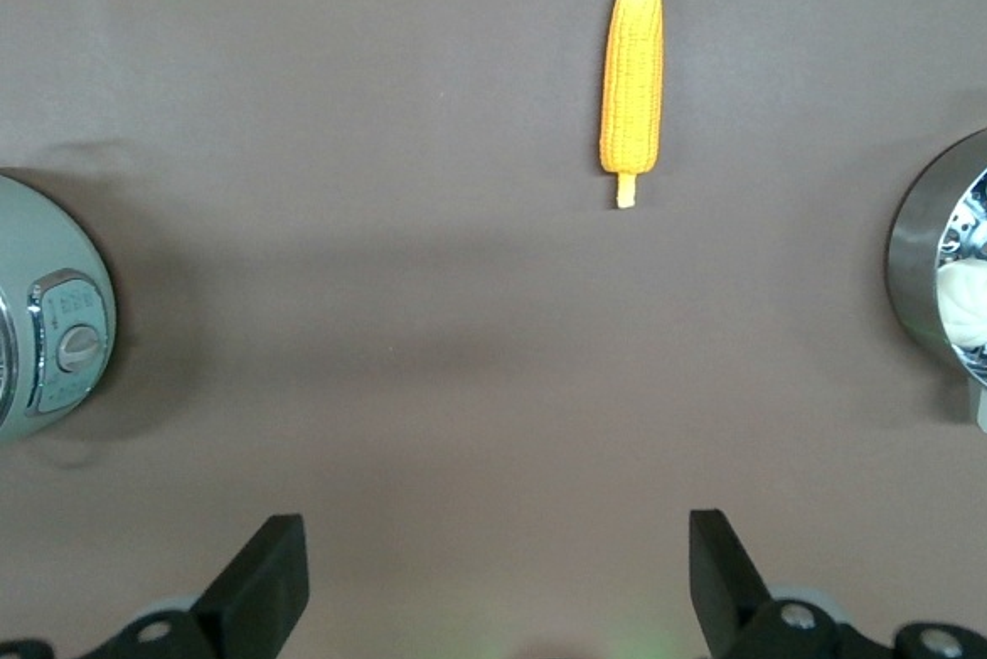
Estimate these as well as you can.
> What left-right and up-down translation of the end effector aligns it with the corn, leaving depth alone?
A. 0.088 m to the right and 0.209 m up
B. 0.088 m to the left and 0.209 m up
C. 0.088 m to the left and 0.209 m down
D. 0.088 m to the right and 0.209 m down
A
> Along the approach vector, what's the offset from the TCP to the corn?
A. 1.113 m
B. 0.387 m
C. 0.656 m
D. 1.889 m
B
